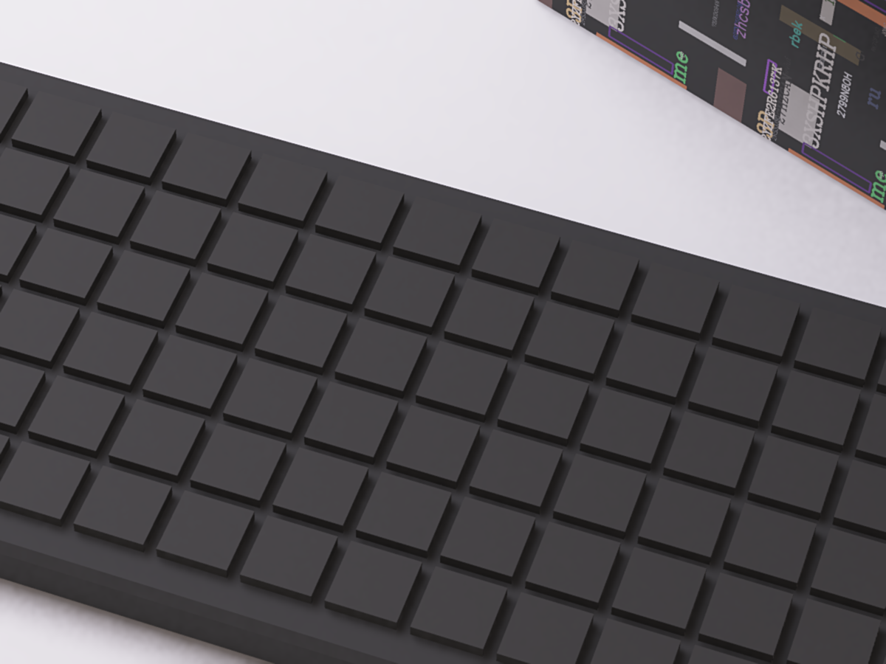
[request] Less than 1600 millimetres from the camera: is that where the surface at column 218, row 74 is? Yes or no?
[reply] Yes.
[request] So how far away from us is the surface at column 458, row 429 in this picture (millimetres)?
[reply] 667
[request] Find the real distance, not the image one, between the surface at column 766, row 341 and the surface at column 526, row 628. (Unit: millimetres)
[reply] 94
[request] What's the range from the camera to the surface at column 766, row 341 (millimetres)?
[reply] 683
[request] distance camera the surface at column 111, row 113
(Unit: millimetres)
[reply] 725
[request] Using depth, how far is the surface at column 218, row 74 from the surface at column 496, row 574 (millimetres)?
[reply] 170
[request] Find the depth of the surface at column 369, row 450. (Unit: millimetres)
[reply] 663
